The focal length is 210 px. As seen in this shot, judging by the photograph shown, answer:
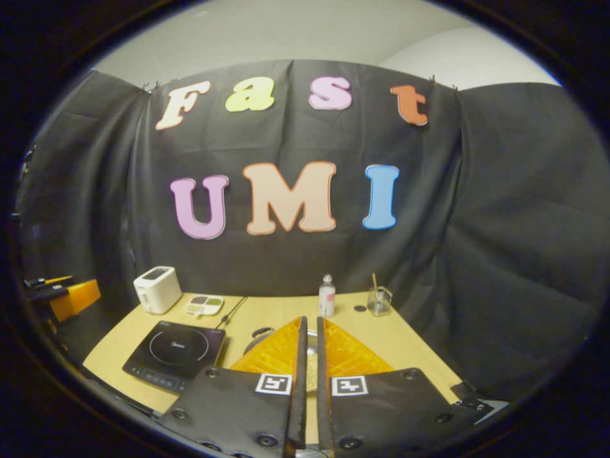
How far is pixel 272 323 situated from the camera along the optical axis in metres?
0.682

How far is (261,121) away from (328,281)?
753 millimetres

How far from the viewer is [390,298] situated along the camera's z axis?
72.2 cm

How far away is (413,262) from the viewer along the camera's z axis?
902 mm

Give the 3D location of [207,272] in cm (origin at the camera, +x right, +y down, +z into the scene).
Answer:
(-44.2, 21.8, 82.5)

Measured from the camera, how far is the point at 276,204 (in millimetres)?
784

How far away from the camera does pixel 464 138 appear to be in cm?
68.0

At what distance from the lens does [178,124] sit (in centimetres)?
61.4

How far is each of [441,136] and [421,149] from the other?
0.155 m

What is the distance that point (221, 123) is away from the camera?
0.667 meters

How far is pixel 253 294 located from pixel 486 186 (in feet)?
3.876

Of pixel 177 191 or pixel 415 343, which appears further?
pixel 177 191

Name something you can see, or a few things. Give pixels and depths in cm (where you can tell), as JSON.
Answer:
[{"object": "toaster", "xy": [157, 289], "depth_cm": 64.3}, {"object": "pot", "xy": [262, 336]}]

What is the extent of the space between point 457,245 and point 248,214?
0.947m

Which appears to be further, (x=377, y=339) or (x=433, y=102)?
(x=433, y=102)

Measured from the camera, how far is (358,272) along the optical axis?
89.6 cm

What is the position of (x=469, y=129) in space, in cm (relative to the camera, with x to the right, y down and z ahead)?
(79.3, -56.9, 63.1)
